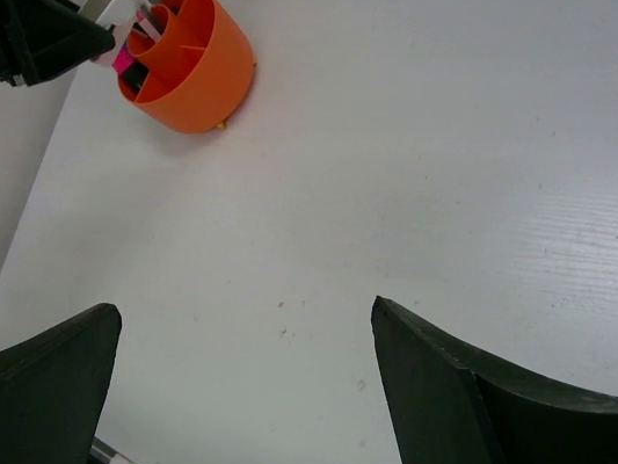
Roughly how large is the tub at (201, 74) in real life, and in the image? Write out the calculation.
Real size ≈ 13.8 cm
Edge pixels: (149, 115), (229, 14)
Apparent size = √((229 − 149)² + (115 − 14)²) = 129 px
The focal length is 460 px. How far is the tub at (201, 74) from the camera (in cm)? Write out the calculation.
Distance from the camera = focal length × real size ÷ apparent size = 460 × 13.8 ÷ 129 = 49.2 cm
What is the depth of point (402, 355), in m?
0.117
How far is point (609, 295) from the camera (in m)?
0.313
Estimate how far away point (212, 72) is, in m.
0.478
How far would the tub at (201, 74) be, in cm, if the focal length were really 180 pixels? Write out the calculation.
Distance from the camera = focal length × real size ÷ apparent size = 180 × 13.8 ÷ 129 = 19.3 cm
